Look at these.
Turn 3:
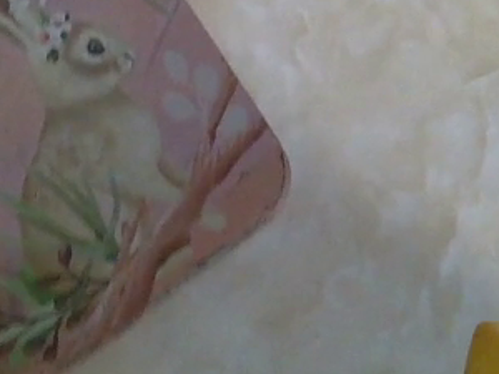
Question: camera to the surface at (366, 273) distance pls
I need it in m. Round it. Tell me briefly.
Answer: Somewhere near 0.27 meters.

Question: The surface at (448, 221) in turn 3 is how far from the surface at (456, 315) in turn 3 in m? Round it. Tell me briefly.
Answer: About 0.04 meters, straight-line.

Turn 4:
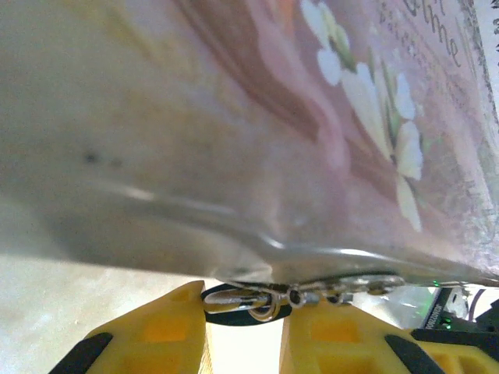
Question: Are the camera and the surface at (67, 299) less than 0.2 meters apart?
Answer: yes

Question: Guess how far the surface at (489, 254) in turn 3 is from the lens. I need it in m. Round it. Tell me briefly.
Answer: Depth: 0.29 meters.

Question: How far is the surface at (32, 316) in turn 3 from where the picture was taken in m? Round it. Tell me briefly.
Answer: Maybe 0.14 meters.

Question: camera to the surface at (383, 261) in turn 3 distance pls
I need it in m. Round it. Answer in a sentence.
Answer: That's 0.27 meters.

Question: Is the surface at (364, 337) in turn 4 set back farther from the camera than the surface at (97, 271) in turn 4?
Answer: no

